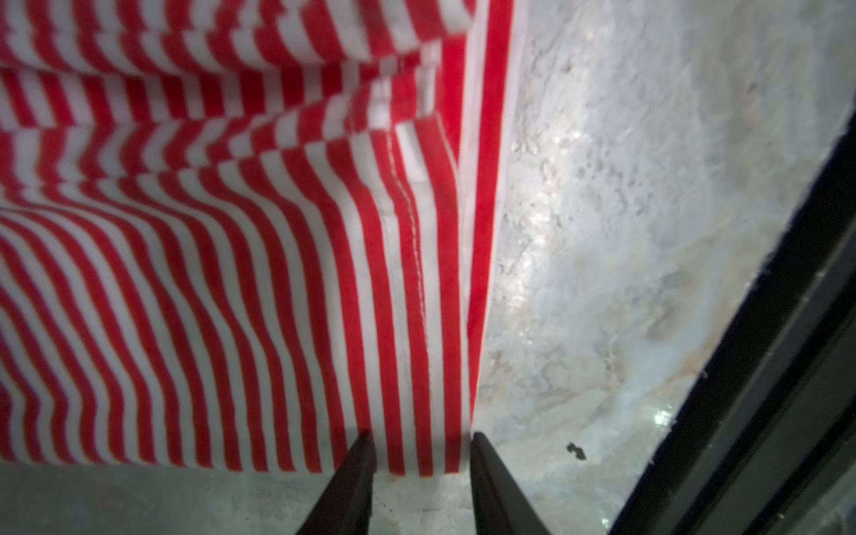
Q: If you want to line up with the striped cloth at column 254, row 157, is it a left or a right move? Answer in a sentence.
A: For alignment with the striped cloth at column 254, row 157, the direction of travel is left.
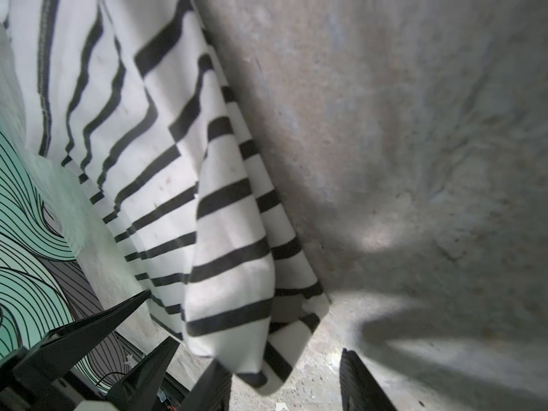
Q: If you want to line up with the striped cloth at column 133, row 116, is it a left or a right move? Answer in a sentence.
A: For alignment with the striped cloth at column 133, row 116, the direction of travel is left.
